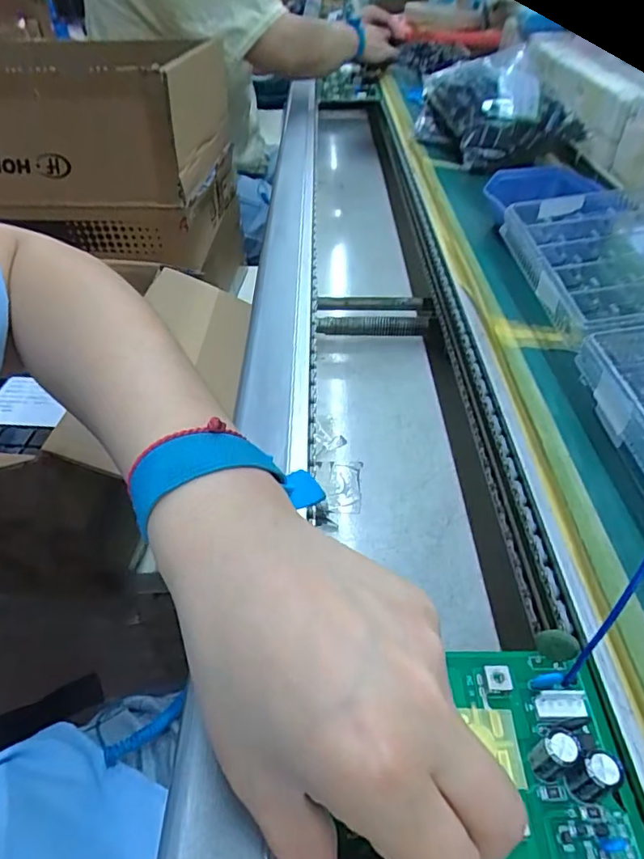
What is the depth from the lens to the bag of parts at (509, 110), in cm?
68.0
